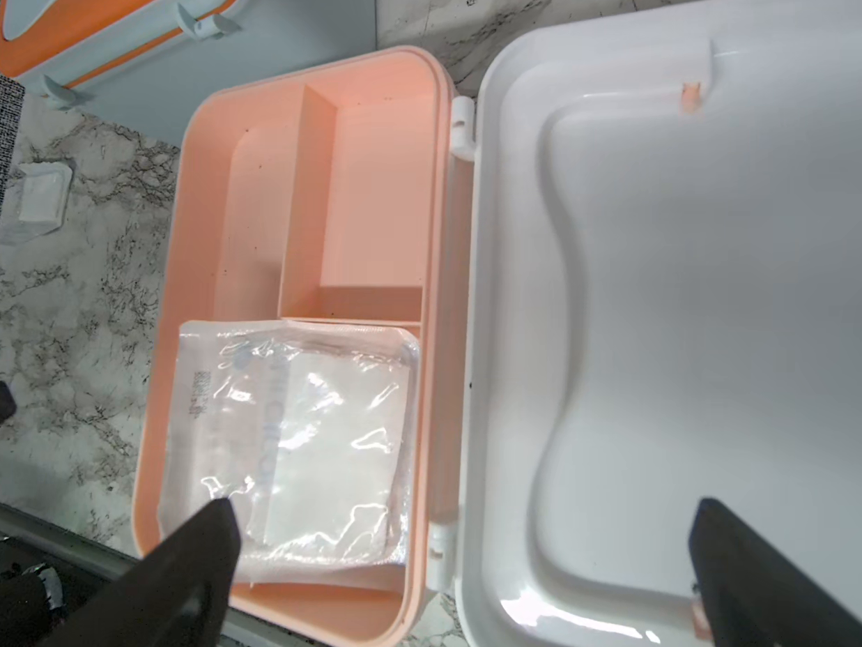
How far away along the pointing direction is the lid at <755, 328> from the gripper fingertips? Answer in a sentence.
Counting only the direction the gripper points, the lid at <755, 328> is ahead of the jaw tips by 8 centimetres.
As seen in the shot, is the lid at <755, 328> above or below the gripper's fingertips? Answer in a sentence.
The lid at <755, 328> appears above the gripper's fingertips in the shot.
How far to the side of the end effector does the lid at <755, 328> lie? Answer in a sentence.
For the fingers to line up with the lid at <755, 328>, the hand should shift 10 centimetres right.
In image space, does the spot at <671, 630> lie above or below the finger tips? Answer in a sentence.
The spot at <671, 630> appears below the finger tips in the camera image.
